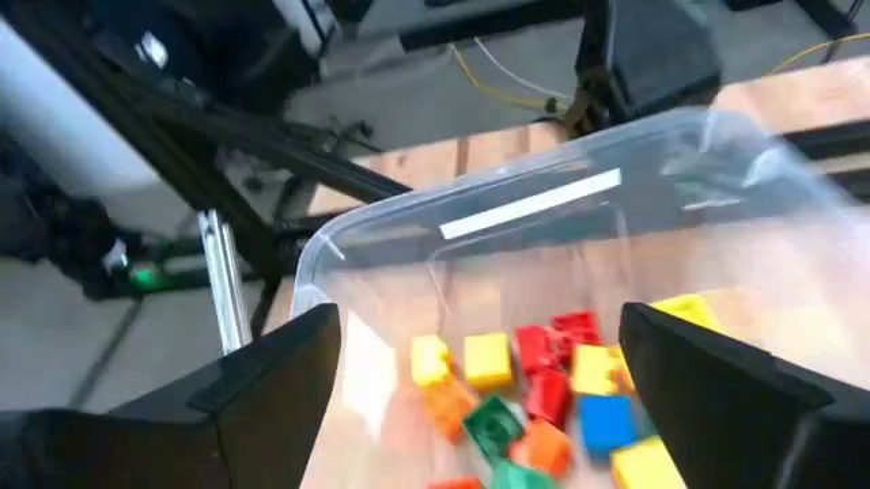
Trimming the image from the bottom edge upward, which of the small yellow cube at column 487, row 372 or the orange brick at column 541, row 453 stays visible longer? the small yellow cube
Scanning this photo from bottom to top, which do you reach first, the small yellow cube at column 487, row 372 or the orange brick at column 541, row 453? the orange brick
